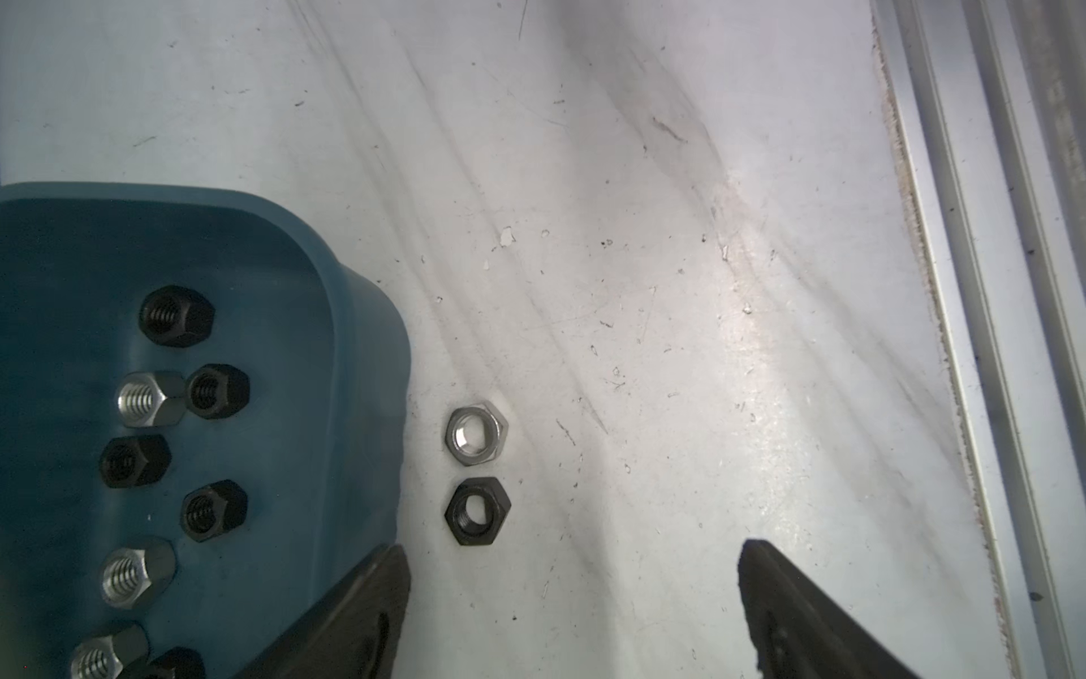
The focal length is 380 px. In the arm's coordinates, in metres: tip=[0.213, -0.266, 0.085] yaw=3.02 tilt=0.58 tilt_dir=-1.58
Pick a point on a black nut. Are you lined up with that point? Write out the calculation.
Black nut: pixel (477, 511)
Going straight down, the gripper lands at: (568, 481)
Error right in the picture ~ -0.039 m
Error up in the picture ~ -0.011 m
Picture right, in the arm's axes = (cos(yaw), sin(yaw)) = (cos(3.02), sin(3.02)) = (-0.993, 0.121)
Picture up, in the arm's axes = (-sin(yaw), cos(yaw)) = (-0.121, -0.993)
Move = error right * picture right + error up * picture up = -0.039 * (-0.993, 0.121) + (-0.011) * (-0.121, -0.993) = (0.040, 0.006) m
Goal = tip + move = (0.213, -0.266) + (0.040, 0.006) = (0.253, -0.260) m
Length of the move = sqrt(0.040**2 + 0.006**2) = 0.040 m
Lined up (within 0.02 m)? 0.040 >= 0.02, so no
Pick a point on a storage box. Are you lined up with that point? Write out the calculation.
Storage box: pixel (353, 329)
Going straight down, the gripper lands at: (568, 481)
Error right in the picture ~ -0.059 m
Error up in the picture ~ 0.055 m
Picture right, in the arm's axes = (cos(yaw), sin(yaw)) = (cos(3.02), sin(3.02)) = (-0.993, 0.121)
Picture up, in the arm's axes = (-sin(yaw), cos(yaw)) = (-0.121, -0.993)
Move = error right * picture right + error up * picture up = -0.059 * (-0.993, 0.121) + 0.055 * (-0.121, -0.993) = (0.052, -0.062) m
Goal = tip + move = (0.213, -0.266) + (0.052, -0.062) = (0.265, -0.328) m
Length of the move = sqrt(0.052**2 + (-0.062)**2) = 0.081 m
Lined up (within 0.02 m)? 0.081 >= 0.02, so no
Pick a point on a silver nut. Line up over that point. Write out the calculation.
Silver nut: pixel (475, 433)
Going straight down, the gripper lands at: (568, 481)
Error right in the picture ~ -0.041 m
Error up in the picture ~ 0.020 m
Picture right, in the arm's axes = (cos(yaw), sin(yaw)) = (cos(3.02), sin(3.02)) = (-0.993, 0.121)
Picture up, in the arm's axes = (-sin(yaw), cos(yaw)) = (-0.121, -0.993)
Move = error right * picture right + error up * picture up = -0.041 * (-0.993, 0.121) + 0.020 * (-0.121, -0.993) = (0.038, -0.025) m
Goal = tip + move = (0.213, -0.266) + (0.038, -0.025) = (0.251, -0.291) m
Length of the move = sqrt(0.038**2 + (-0.025)**2) = 0.045 m
Lined up before the move (within 0.02 m)? 0.045 >= 0.02, so no
